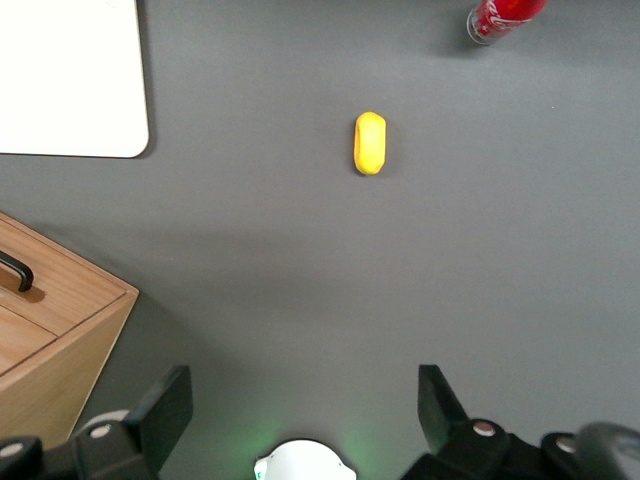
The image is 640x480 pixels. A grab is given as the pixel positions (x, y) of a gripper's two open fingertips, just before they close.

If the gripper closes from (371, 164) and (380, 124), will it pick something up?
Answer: No

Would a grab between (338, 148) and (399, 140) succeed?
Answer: Yes

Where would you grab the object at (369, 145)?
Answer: [[348, 144], [391, 143]]

